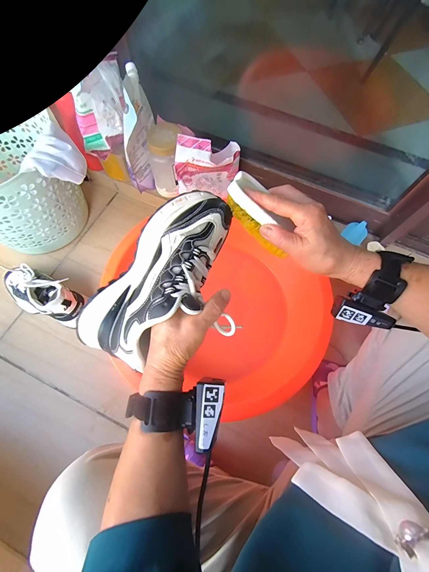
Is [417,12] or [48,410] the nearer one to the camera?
[48,410]

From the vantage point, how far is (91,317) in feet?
1.046

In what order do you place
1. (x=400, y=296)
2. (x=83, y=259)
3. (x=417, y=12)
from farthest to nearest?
(x=417, y=12) → (x=83, y=259) → (x=400, y=296)

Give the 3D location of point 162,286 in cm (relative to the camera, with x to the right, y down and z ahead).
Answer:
(-5.6, 0.0, 26.6)

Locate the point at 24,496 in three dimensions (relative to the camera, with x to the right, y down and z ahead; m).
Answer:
(-0.408, 0.452, 0.535)

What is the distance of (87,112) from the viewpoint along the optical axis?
57.5 centimetres

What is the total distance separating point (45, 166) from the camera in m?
0.530

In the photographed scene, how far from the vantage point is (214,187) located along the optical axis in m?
0.715

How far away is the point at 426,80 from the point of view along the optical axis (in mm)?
1081

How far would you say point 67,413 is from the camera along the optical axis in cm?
61.0

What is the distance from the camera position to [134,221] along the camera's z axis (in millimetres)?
829

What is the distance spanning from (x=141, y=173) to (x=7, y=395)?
0.682 m

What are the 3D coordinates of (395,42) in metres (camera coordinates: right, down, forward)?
(0.808, -1.081, 1.108)

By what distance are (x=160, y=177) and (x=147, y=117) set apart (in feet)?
0.516

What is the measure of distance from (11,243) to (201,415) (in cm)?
73.3

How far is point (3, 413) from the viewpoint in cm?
60.3

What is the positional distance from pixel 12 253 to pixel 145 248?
0.719m

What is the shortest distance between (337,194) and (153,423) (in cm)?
71.3

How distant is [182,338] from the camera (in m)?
0.253

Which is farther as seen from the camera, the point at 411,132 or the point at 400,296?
the point at 411,132

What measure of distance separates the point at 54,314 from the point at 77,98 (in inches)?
19.65

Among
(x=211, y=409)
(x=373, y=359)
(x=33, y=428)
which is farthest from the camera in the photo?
(x=33, y=428)

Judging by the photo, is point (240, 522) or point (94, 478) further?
point (240, 522)
